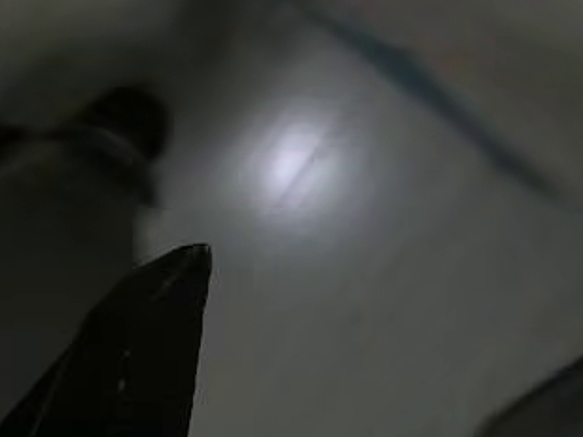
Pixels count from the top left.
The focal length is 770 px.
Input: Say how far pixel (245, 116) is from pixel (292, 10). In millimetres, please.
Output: Best guess: 94 millimeters.
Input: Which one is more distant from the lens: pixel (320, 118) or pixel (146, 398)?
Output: The farther one is pixel (320, 118).
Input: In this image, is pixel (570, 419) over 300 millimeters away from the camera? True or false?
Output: true
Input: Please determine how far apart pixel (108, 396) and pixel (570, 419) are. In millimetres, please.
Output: I get 655 millimeters.
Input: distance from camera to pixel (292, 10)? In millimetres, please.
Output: 610 millimeters or so.
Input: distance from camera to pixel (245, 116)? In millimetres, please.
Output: Around 628 millimeters.
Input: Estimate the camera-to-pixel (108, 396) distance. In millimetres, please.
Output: Around 81 millimeters.
